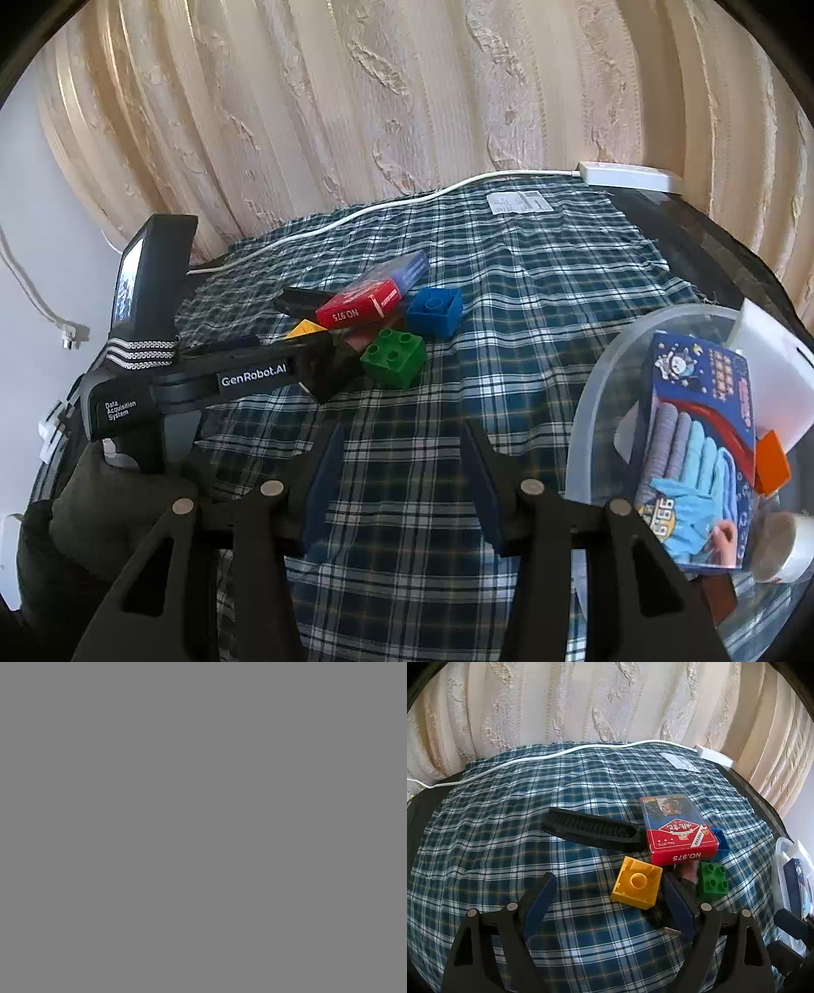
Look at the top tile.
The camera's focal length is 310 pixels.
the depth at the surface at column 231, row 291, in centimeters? 39.4
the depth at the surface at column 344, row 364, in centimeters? 20.8
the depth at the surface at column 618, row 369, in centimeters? 13.6
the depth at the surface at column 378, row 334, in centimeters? 21.5
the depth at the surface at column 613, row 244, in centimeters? 24.9
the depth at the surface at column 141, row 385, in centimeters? 10.2
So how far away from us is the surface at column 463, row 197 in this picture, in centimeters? 40.8
